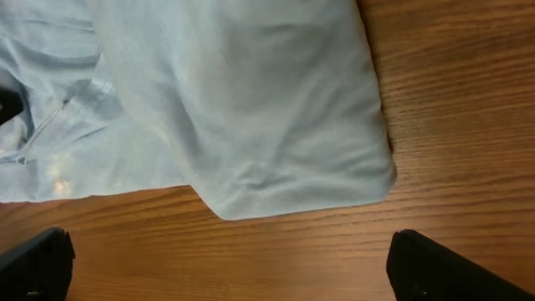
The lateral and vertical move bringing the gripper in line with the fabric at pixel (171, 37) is 3 cm left and 3 cm up.
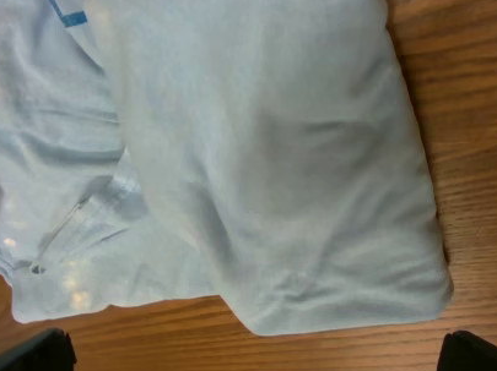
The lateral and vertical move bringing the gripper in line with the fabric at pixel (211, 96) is 2 cm left and 4 cm up.
